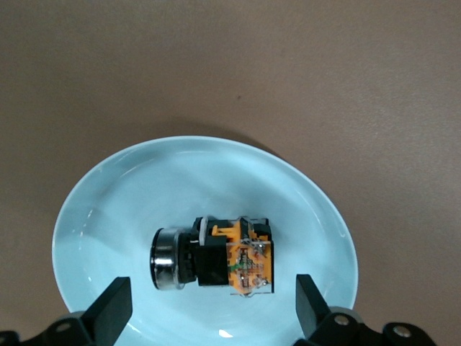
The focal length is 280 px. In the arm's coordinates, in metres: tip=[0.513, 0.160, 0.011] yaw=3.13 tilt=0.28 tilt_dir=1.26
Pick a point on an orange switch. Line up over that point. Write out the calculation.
Orange switch: at (216, 254)
Going straight down, the gripper lands at: (215, 281)
Gap right in the picture ≈ 0.003 m
Gap up in the picture ≈ 0.025 m
Picture right, in the arm's axes = (cos(yaw), sin(yaw)) = (cos(3.13), sin(3.13)) = (-1.000, 0.012)
Picture up, in the arm's axes = (-sin(yaw), cos(yaw)) = (-0.012, -1.000)
Move = gap right × picture right + gap up × picture up = 0.003 × (-1.000, 0.012) + 0.025 × (-0.012, -1.000) = (-0.003, -0.025) m
New position = tip + move = (0.513, 0.160) + (-0.003, -0.025) = (0.510, 0.135) m
Length of the move = √((-0.003)² + (-0.025)²) = 0.025 m
Already lined up (within 0.02 m)? 0.025 ≥ 0.02, so no
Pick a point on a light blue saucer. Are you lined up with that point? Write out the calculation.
Light blue saucer: at (108, 194)
Going straight down, the gripper lands at: (215, 281)
Gap right in the picture ≈ -0.068 m
Gap up in the picture ≈ 0.046 m
Picture right, in the arm's axes = (cos(yaw), sin(yaw)) = (cos(3.13), sin(3.13)) = (-1.000, 0.012)
Picture up, in the arm's axes = (-sin(yaw), cos(yaw)) = (-0.012, -1.000)
Move = gap right × picture right + gap up × picture up = -0.068 × (-1.000, 0.012) + 0.046 × (-0.012, -1.000) = (0.067, -0.047) m
New position = tip + move = (0.513, 0.160) + (0.067, -0.047) = (0.580, 0.113) m
Length of the move = √(0.067² + (-0.047)²) = 0.082 m
Lined up (within 0.02 m)? 0.082 ≥ 0.02, so no
